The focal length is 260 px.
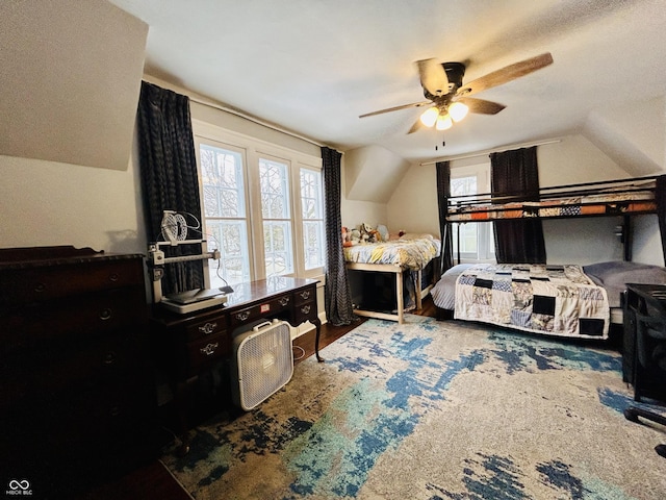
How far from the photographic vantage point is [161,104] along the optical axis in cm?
178

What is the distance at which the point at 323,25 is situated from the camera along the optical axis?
4.58 ft

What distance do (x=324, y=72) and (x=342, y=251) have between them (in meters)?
2.02

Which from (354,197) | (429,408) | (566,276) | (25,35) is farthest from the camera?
(354,197)

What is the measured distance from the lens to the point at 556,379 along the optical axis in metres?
1.94

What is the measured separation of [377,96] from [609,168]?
3.61 m

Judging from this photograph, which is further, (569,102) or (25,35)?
(569,102)

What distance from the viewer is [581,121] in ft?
10.1

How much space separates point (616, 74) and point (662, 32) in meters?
0.50

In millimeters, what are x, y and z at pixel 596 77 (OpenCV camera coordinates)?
(2100, -1371, 2076)

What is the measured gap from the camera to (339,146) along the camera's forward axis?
361 centimetres

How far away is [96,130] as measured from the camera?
4.83 ft

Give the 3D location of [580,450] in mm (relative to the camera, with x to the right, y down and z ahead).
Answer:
(1257, 1019, 1326)

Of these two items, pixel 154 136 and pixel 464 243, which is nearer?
pixel 154 136

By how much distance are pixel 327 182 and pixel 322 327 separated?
181 cm

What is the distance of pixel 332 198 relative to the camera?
3352mm

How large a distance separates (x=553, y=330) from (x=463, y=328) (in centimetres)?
78

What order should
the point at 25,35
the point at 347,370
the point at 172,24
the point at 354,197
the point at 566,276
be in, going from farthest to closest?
1. the point at 354,197
2. the point at 566,276
3. the point at 347,370
4. the point at 172,24
5. the point at 25,35

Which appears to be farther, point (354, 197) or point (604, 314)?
point (354, 197)

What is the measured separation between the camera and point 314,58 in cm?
168

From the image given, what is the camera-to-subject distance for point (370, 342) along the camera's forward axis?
2715 millimetres

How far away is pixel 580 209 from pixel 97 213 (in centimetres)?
433

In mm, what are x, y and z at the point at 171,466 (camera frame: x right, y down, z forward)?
(-841, 1122, 1355)
